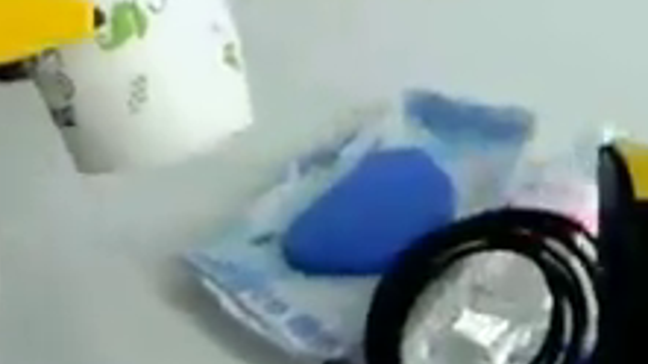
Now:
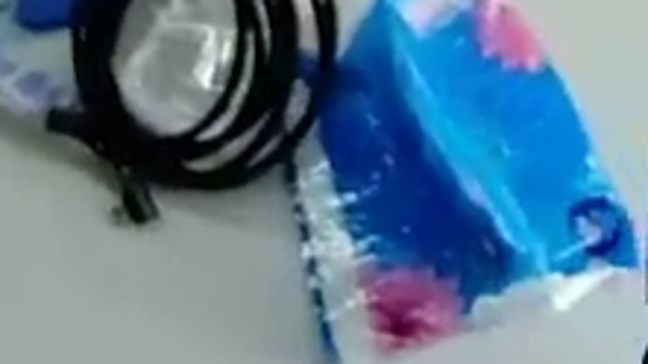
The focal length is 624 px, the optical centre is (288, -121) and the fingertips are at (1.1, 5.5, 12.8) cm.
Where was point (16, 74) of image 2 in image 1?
[287, 314]
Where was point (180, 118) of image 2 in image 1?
out of view
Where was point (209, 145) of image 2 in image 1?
out of view
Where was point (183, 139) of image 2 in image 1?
out of view
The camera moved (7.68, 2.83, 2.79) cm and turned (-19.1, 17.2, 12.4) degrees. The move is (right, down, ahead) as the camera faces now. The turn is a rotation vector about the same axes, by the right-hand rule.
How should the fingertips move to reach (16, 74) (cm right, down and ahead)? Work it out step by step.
In image 1: (287, 314)
Lens distortion: too large to triangulate
Depth ≈ 24.6 cm
Right of the camera ≈ -12.0 cm
Down from the camera ≈ 8.6 cm
From the fingertips = (right, down, depth) - fingertips = (-12.0, 8.6, 24.6) - (1.1, 5.5, 12.8) = (-13.1, 3.1, 11.8) cm
Between the fingers? no
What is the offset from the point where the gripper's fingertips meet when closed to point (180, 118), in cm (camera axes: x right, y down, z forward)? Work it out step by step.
In image 1: out of view, so can't triangulate
Depth ≈ 21.5 cm
Right of the camera ≈ -4.0 cm
Down from the camera ≈ 8.8 cm
From the fingertips = (right, down, depth) - fingertips = (-4.0, 8.8, 21.5) - (1.1, 5.5, 12.8) = (-5.1, 3.3, 8.7) cm
Between the fingers? no
